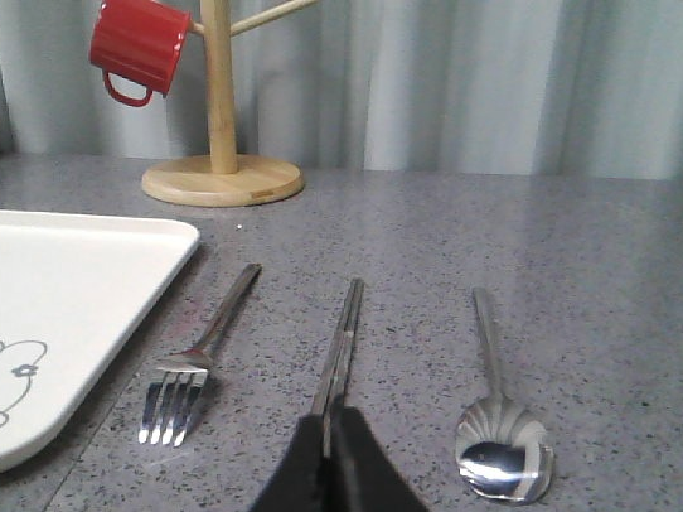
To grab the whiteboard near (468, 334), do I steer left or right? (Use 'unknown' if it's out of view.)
unknown

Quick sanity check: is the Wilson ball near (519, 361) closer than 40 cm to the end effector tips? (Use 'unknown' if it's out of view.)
unknown

How far are the fingers' ends from the fork? (Use 'unknown' if it's out of view.)
roughly 19.0 cm

